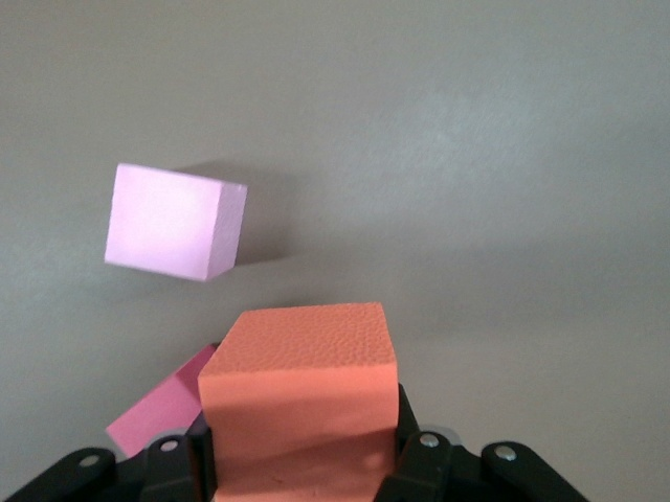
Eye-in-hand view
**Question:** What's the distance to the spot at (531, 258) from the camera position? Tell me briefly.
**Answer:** Looks like 28.6 centimeters.

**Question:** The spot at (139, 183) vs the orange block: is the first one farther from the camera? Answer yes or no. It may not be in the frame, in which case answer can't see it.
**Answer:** yes

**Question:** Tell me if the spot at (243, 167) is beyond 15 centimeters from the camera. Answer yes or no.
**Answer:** yes

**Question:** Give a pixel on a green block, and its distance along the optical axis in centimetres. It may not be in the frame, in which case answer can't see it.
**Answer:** can't see it

